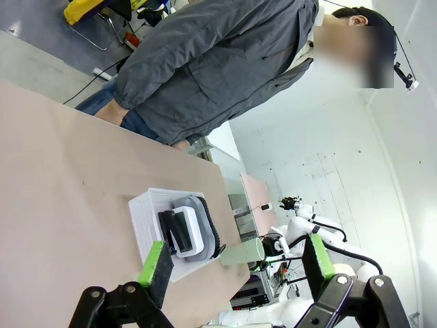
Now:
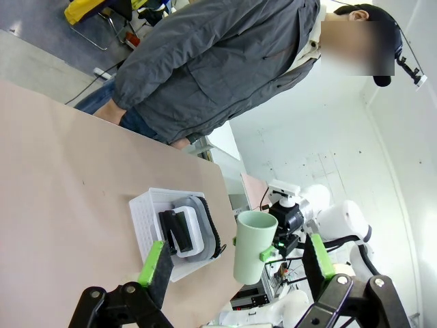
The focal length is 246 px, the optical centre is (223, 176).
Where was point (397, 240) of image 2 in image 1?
[397, 240]
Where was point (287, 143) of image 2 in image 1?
[287, 143]
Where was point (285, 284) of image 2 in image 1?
[285, 284]
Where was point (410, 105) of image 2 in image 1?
[410, 105]
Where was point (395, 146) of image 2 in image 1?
[394, 146]
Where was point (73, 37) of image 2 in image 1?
[72, 38]
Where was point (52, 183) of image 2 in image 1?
[52, 184]
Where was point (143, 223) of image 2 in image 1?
[143, 224]
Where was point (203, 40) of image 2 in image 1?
[206, 40]
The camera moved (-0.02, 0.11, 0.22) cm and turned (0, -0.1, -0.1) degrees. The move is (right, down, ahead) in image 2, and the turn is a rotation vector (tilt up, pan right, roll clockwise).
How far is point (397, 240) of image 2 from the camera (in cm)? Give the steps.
Match in image 1: (397, 240)
Lens distortion: too large to triangulate
Estimated depth: about 316.4 cm
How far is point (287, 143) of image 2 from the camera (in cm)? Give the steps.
Match in image 1: (287, 143)
Lens distortion: small
With the camera's turn undone = (287, 143) rotated by (0, 0.1, 0.1) degrees = (288, 143)
Disparity in x = 288 - 287 = 1 px, too small to triangulate
Estimated depth: about 421.8 cm
